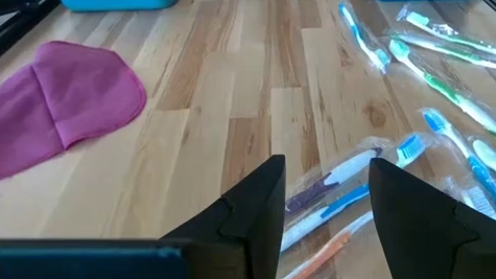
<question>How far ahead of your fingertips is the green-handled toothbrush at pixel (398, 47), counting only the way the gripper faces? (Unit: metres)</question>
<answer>0.335m</answer>
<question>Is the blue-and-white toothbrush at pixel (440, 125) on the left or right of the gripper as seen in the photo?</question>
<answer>Right</answer>
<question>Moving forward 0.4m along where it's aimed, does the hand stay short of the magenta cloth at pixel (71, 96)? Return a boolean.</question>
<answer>False</answer>
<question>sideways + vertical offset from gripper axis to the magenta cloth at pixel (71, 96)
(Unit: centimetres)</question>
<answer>26.1cm left, 4.8cm down</answer>
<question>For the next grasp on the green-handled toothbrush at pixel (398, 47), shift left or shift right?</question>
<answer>Right</answer>
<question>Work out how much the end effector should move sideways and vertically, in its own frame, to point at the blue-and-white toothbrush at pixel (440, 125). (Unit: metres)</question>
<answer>0.126m right, 0.062m down</answer>
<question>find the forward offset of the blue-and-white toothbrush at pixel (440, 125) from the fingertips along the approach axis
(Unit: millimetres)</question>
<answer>206mm</answer>
